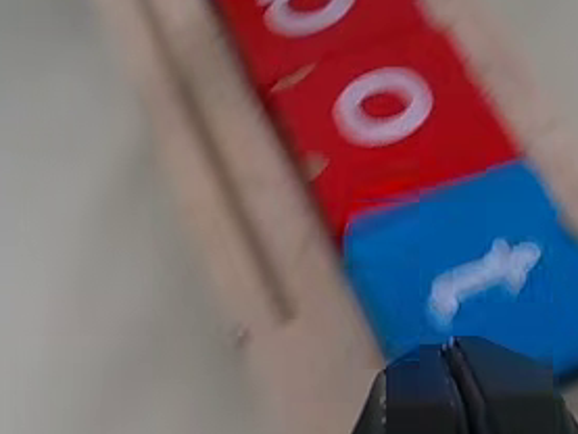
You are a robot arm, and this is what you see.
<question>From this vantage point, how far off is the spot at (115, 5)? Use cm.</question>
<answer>14.8 cm</answer>
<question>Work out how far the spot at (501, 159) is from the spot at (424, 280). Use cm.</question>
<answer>2.1 cm</answer>
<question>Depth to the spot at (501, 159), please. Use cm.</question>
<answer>11.2 cm</answer>
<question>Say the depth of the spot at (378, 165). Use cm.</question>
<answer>11.4 cm</answer>
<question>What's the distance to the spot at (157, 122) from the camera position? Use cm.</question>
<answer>13.2 cm</answer>
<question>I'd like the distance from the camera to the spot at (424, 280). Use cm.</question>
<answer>10.7 cm</answer>
